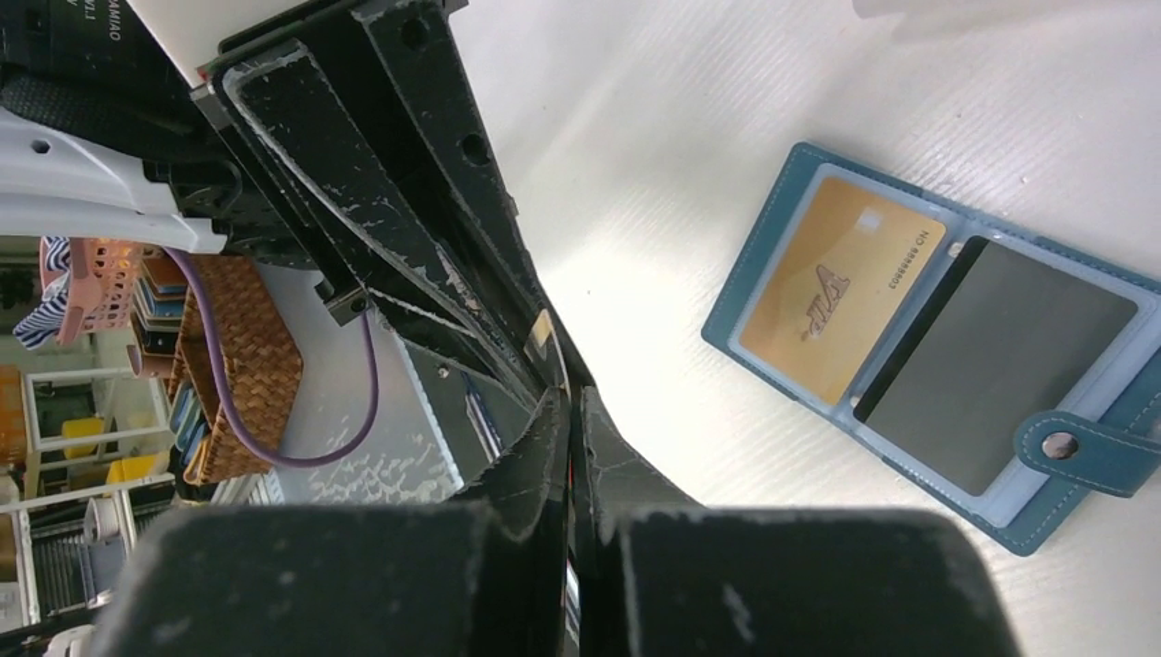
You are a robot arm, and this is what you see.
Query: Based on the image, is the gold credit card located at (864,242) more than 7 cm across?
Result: No.
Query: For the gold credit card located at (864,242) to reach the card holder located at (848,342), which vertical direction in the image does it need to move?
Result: Down.
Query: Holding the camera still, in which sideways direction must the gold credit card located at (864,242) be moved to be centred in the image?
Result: Left.
